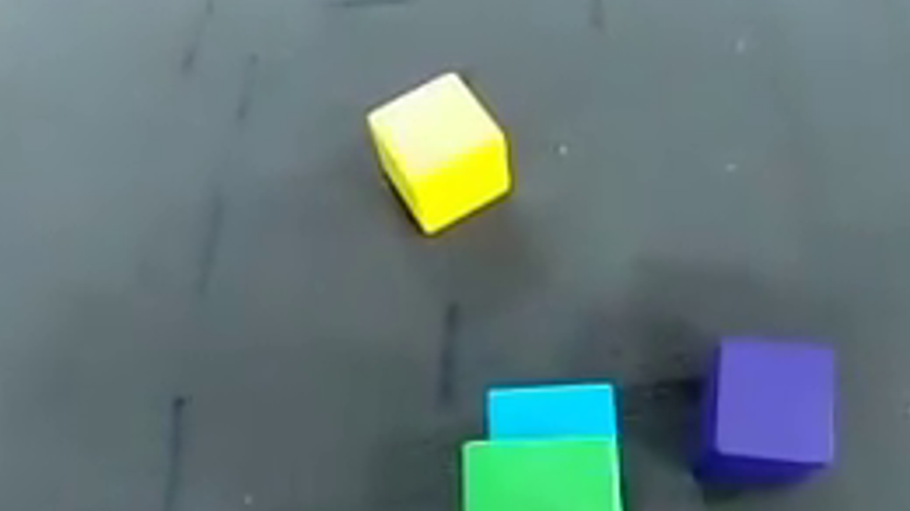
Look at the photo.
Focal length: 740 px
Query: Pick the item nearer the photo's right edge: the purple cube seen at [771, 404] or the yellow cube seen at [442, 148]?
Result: the purple cube
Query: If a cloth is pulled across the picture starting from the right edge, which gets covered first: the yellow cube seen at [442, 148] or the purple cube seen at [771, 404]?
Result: the purple cube
